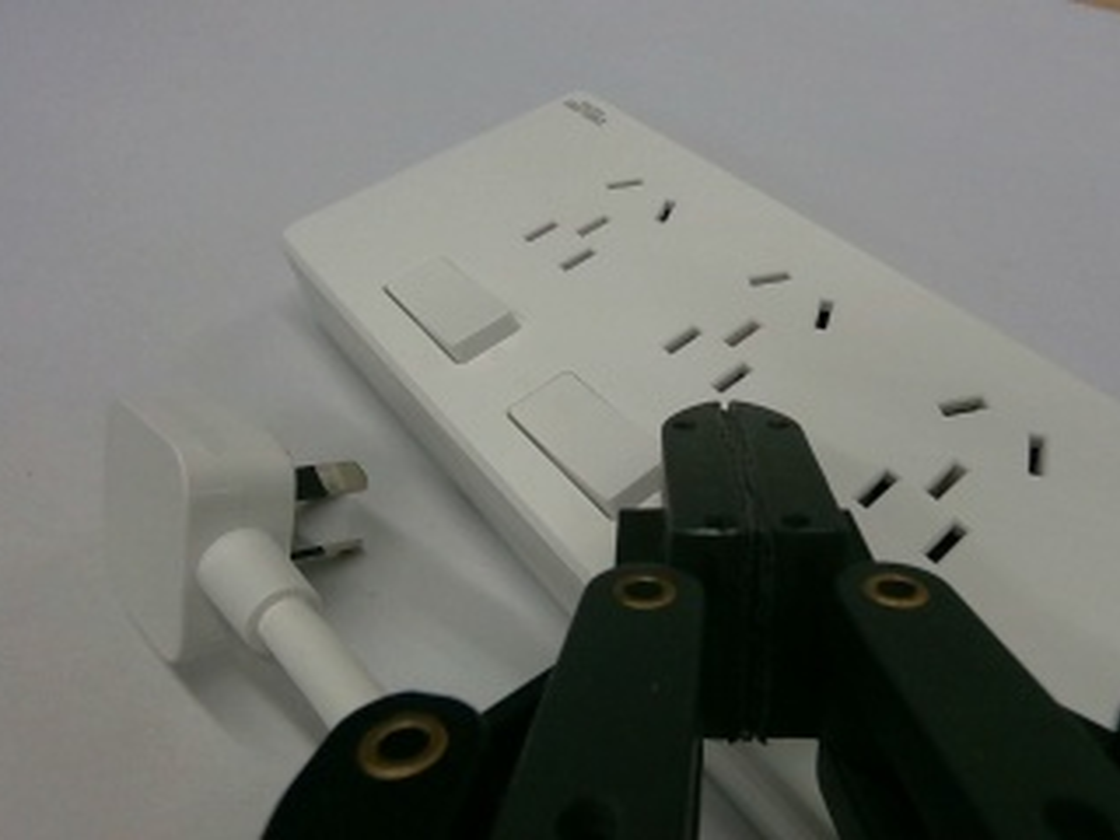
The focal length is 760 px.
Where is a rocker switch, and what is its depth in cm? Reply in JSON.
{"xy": [589, 435], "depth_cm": 12.3}
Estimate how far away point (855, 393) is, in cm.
12.7
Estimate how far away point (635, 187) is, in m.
0.166
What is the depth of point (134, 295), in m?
0.189
